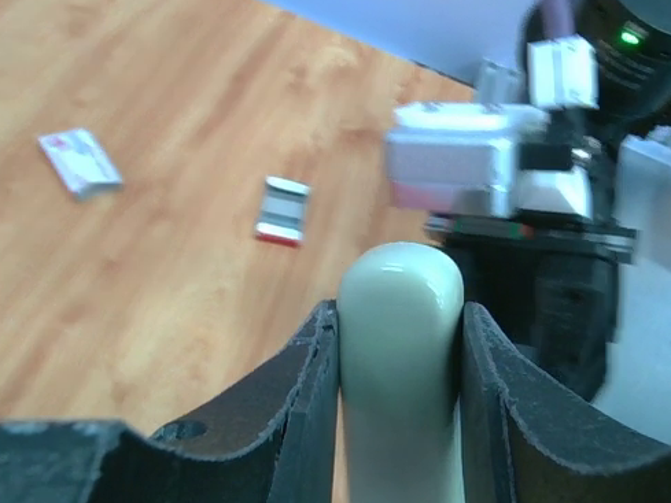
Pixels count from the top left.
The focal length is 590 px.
Which is farther out, the spot at pixel [393, 119] or the spot at pixel [271, 452]? Tell me briefly.
The spot at pixel [393, 119] sits farther back.

Compared with the spot at pixel [375, 78], is the spot at pixel [360, 341] closer to the camera?
Yes

What's the depth of the spot at pixel [619, 346] in this frame (cm)? Tell me briefly.
56.5 cm or so.

Estimate depth: the spot at pixel [452, 278]. Report lengths in cm. Tell me briefly.
I'd say 12.2 cm.

How far does the spot at pixel [135, 4] lie from the point of view of this shot (cm)? Tell me briefly.
Maybe 68.4 cm.

How far apart, point to point, are the spot at pixel [135, 4] and the spot at pixel [452, 278] (cm)? Tell me briefly.
Straight line: 67.4 cm.

